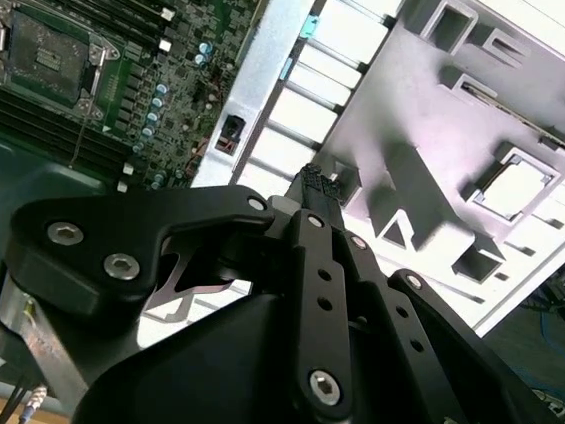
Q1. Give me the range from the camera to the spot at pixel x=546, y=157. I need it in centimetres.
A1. About 36.2 cm

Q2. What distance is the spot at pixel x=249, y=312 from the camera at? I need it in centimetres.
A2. About 8.1 cm

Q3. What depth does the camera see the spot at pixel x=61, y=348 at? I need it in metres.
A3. About 0.066 m

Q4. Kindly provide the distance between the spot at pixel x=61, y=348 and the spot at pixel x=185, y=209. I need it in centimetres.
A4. About 4.2 cm

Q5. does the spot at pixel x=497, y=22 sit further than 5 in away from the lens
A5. Yep

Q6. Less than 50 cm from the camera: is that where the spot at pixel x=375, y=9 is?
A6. Yep

